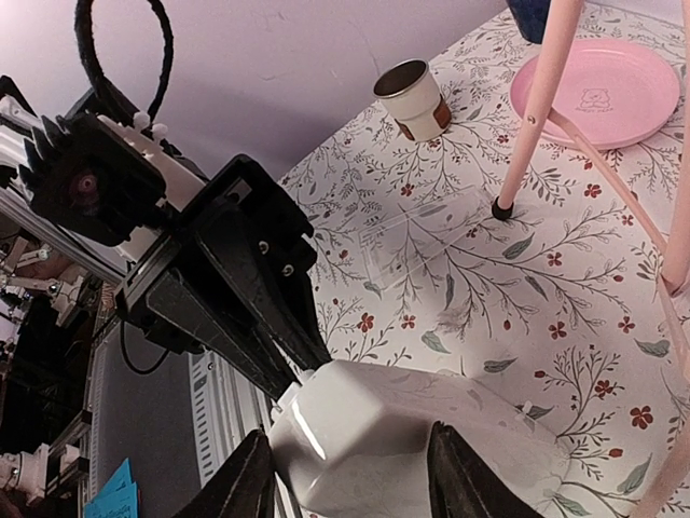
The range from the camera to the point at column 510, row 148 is 36.1 centimeters.
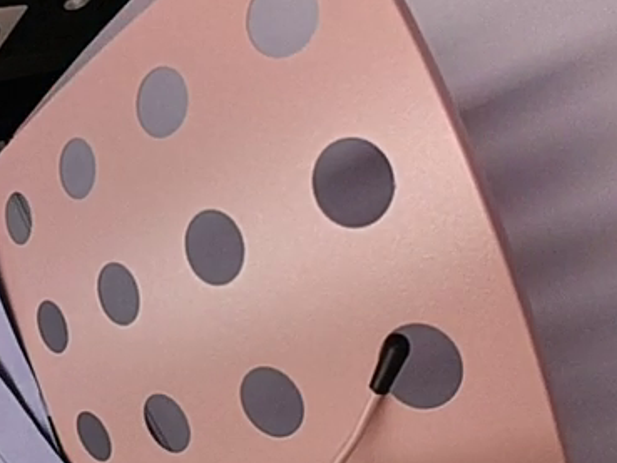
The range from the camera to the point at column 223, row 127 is 14.1 centimeters.
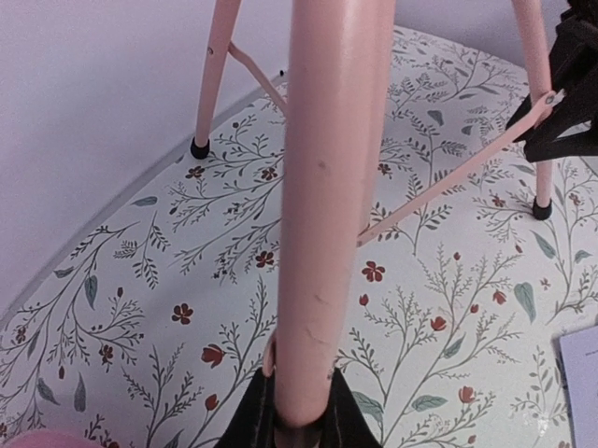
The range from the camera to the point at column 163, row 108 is 31.6 centimeters.
